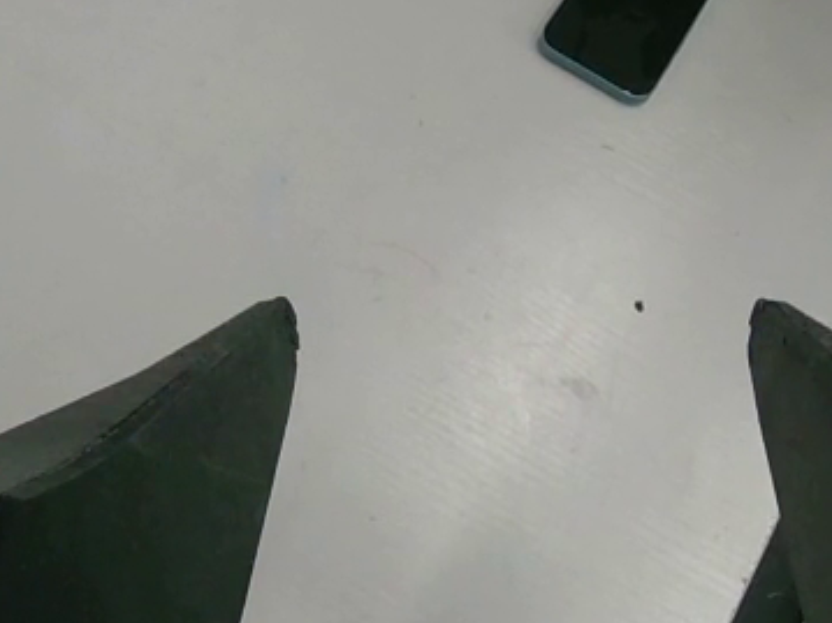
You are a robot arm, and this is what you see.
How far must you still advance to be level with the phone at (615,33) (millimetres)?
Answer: ~323 millimetres
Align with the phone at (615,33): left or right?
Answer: Right
